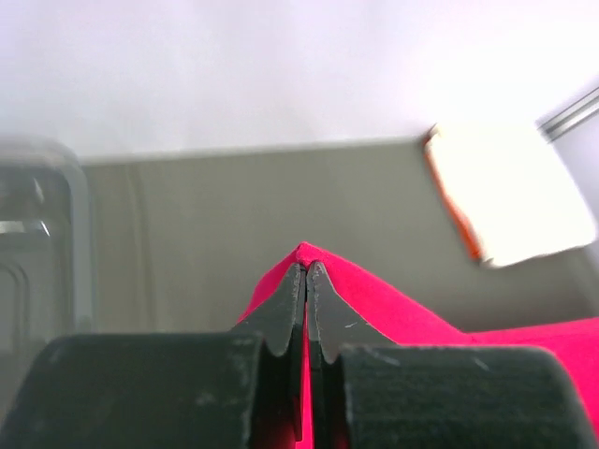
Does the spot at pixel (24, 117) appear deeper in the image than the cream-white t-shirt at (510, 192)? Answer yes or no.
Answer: no
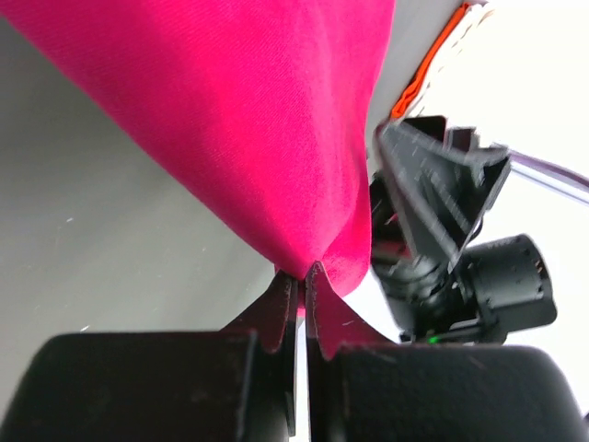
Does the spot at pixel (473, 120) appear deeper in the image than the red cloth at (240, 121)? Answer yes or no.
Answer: yes
